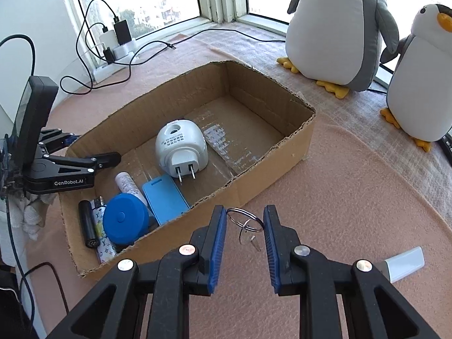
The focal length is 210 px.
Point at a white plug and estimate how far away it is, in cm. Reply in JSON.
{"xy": [181, 147], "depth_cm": 18.1}
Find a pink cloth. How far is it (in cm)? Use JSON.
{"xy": [343, 193], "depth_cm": 20.1}
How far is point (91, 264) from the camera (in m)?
0.127
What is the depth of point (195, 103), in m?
0.280
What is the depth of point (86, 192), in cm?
19.6
